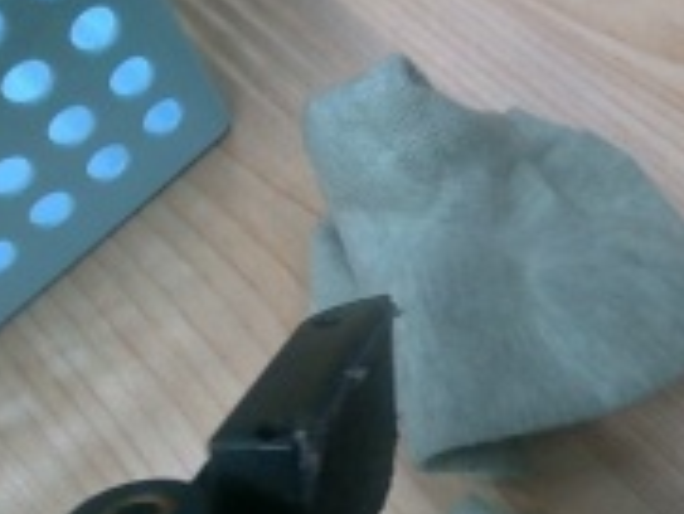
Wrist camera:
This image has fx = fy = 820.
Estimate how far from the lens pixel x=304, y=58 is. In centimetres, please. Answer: 22.1
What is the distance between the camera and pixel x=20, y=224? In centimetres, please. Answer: 18.7
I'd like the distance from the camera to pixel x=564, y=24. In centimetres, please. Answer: 21.0
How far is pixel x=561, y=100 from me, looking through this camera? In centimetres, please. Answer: 20.1
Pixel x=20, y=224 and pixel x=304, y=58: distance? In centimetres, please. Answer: 7.9
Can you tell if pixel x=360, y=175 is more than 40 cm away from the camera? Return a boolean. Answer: False
